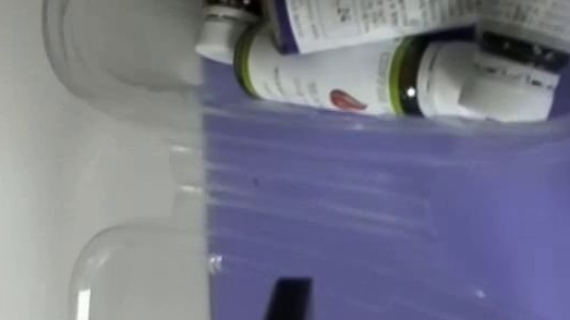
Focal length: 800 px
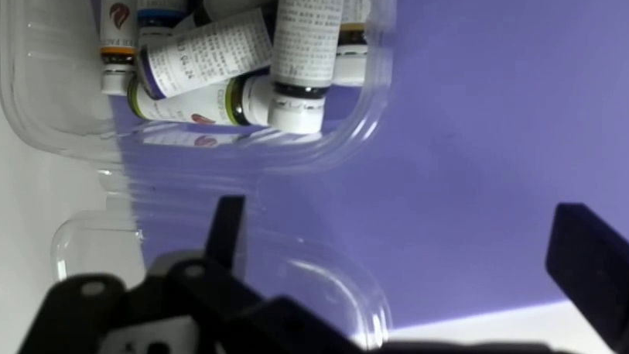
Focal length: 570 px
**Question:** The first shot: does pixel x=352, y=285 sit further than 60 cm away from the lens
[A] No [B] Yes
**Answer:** A

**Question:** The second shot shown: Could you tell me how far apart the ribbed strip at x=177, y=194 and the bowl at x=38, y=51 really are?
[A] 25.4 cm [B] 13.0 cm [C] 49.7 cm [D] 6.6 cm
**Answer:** B

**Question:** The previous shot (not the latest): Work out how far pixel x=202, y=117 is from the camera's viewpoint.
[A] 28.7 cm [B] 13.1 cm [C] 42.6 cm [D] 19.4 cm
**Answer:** A

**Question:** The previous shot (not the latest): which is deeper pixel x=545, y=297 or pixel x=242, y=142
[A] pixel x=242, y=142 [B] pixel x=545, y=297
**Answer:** A

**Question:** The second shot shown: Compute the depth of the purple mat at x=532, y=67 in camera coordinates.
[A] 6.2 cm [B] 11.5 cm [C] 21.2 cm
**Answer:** C

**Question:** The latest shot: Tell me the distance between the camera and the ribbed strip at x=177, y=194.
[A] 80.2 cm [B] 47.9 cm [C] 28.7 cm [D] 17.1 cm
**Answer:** C

